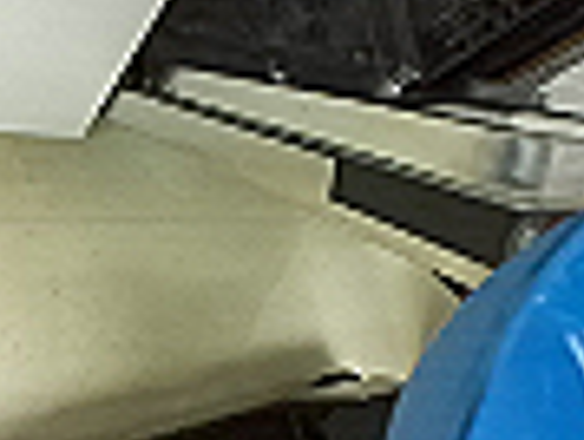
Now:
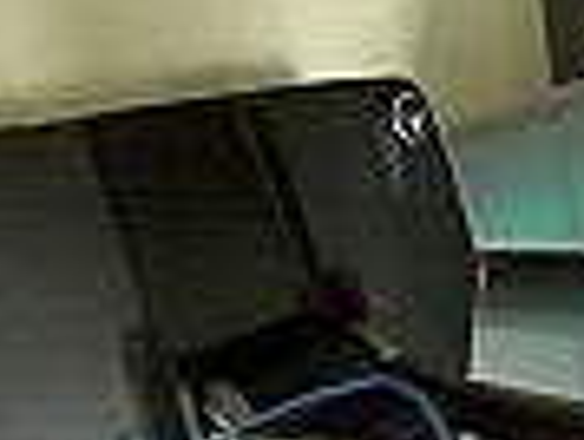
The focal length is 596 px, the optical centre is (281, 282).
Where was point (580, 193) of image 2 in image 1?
out of view
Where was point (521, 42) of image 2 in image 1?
hidden
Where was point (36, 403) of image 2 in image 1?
out of view
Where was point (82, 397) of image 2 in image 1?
out of view
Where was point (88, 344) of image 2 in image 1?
out of view
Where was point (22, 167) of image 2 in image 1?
out of view
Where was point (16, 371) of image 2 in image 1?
out of view
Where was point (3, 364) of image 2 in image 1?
out of view
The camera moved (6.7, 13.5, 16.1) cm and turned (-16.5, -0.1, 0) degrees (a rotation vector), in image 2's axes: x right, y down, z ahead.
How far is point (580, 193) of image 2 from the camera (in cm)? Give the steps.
Match in image 1: out of view, so can't triangulate
Depth by eye ≈ 77.0 cm
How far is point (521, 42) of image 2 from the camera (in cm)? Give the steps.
Match in image 1: hidden, so can't triangulate
Depth by eye ≈ 126.7 cm
